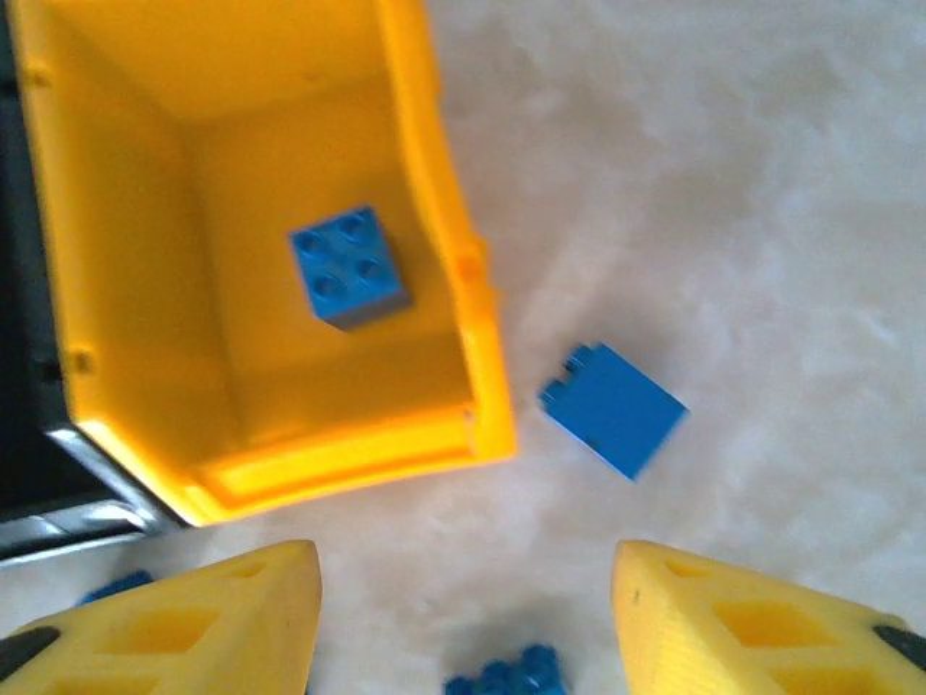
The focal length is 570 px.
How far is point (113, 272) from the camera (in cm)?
17.8
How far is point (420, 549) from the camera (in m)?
0.23
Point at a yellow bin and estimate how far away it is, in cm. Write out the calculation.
Pixel: (434, 188)
Opposite edges: (50, 272), (465, 208)
Size in the image = sqrt((465 - 50)^2 + (272 - 208)^2) = 420 px
True size ≈ 12.3 cm
Distance = focal length * true size / size in the image = 570 * 12.3 / 420 = 16.7 cm
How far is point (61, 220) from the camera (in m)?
0.17
